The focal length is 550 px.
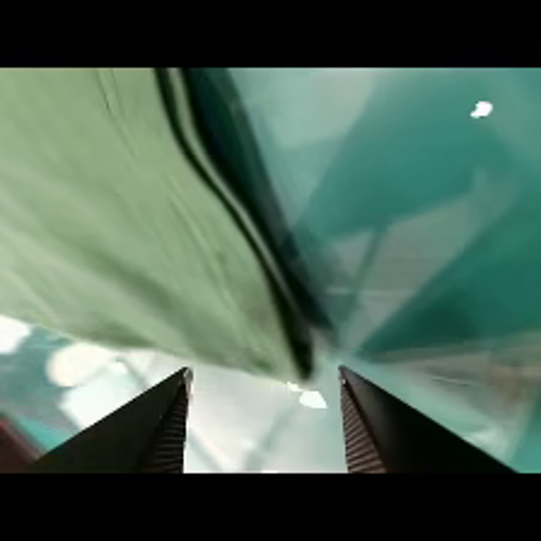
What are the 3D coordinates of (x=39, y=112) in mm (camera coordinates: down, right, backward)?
(-49, -50, -143)

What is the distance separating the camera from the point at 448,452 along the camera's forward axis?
0.114 m

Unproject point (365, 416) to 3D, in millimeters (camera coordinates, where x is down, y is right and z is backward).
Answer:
(31, 35, -146)

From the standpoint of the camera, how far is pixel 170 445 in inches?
5.52

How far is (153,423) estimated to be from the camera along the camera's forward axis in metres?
0.126

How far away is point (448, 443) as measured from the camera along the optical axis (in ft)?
0.388

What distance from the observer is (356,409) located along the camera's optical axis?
0.512 feet

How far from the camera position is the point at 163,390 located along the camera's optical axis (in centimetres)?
14.7

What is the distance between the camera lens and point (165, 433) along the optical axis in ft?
0.441

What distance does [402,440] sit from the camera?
12.3cm

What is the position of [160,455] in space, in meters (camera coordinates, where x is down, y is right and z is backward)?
(0.037, -0.018, -0.132)

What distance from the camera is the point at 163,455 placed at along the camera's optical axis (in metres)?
0.134
